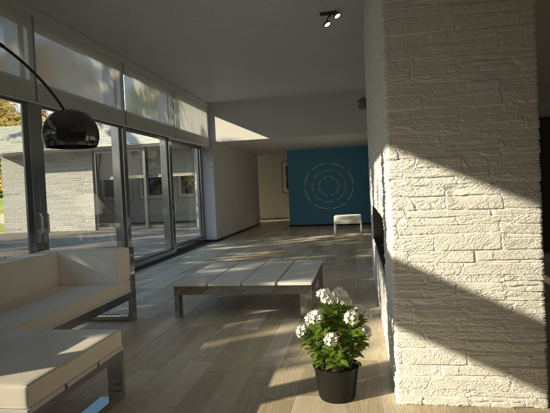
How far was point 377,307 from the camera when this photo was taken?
14.0ft

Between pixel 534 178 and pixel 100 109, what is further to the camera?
pixel 100 109

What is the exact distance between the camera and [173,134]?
842cm

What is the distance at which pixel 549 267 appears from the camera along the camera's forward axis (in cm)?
577

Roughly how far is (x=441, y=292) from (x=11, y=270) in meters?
2.98

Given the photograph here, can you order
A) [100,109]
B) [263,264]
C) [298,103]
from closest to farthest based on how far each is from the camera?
[263,264], [100,109], [298,103]

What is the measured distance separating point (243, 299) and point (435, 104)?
310 cm

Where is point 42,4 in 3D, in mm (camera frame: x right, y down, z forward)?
(-2332, -1959, 4771)

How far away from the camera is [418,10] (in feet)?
7.54

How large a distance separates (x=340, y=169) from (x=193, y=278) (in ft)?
31.2

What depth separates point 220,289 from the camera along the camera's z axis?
414cm

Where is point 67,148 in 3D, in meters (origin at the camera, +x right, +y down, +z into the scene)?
(-1.14, -0.29, 2.63)

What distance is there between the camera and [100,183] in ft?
20.0

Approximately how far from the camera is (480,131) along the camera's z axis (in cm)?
227

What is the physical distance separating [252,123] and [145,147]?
3210 millimetres

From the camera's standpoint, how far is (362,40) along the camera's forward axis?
6.44 metres

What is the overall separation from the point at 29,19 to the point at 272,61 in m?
3.48

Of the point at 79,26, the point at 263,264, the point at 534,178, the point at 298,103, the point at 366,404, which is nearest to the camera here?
the point at 534,178

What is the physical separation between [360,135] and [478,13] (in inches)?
325

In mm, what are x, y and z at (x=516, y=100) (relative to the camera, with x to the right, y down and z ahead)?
(1135, -466, 2234)

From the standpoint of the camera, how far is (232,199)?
473 inches

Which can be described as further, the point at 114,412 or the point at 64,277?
the point at 64,277

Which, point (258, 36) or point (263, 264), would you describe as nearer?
point (263, 264)
